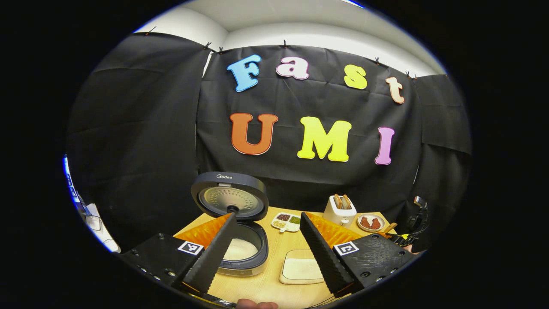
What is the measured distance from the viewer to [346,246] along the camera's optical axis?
6.2 cm

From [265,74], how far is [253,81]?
0.335ft

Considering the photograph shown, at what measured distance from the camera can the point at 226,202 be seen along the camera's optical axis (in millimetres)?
391

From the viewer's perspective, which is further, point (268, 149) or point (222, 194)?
point (268, 149)

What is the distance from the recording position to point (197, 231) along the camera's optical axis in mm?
89

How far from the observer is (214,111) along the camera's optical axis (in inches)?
32.79

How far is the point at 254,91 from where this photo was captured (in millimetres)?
810

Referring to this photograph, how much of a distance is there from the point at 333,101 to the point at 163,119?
106.8 cm

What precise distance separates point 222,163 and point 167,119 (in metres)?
0.50

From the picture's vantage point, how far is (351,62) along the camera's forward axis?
678mm

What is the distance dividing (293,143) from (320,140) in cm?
17.4

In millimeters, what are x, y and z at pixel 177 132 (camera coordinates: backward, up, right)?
(-701, 165, -612)

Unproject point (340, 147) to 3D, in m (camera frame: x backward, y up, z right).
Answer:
(-0.819, 0.055, 0.430)

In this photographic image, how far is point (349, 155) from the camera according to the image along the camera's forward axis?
0.81 metres

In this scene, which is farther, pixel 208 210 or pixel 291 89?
pixel 291 89

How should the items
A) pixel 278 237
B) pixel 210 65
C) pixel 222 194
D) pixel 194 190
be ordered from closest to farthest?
pixel 194 190 < pixel 222 194 < pixel 278 237 < pixel 210 65

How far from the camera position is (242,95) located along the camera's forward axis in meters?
0.82

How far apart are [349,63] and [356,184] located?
100.9 cm

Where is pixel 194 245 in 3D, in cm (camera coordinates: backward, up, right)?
(-6.3, -7.2, -5.6)

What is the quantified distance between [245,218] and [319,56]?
46.91 inches

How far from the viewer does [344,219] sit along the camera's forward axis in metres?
0.48

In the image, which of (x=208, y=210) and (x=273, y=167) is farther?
(x=273, y=167)

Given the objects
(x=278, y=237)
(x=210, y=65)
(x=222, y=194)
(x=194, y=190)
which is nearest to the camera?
(x=194, y=190)
